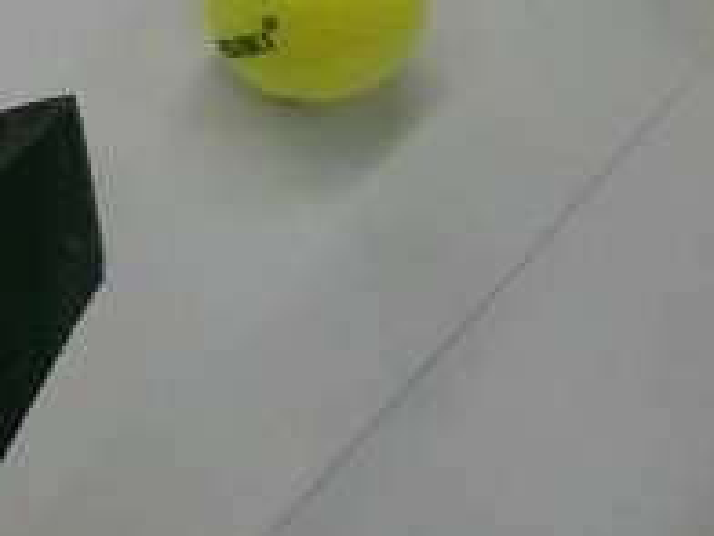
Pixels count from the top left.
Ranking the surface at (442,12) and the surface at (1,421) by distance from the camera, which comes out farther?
surface at (442,12)
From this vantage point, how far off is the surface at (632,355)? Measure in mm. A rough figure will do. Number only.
209
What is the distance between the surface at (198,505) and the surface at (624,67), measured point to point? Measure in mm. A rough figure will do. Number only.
193
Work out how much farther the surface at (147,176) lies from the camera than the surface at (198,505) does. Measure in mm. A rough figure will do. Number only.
44
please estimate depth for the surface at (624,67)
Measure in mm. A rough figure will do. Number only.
263
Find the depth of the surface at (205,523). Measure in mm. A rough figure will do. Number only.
180
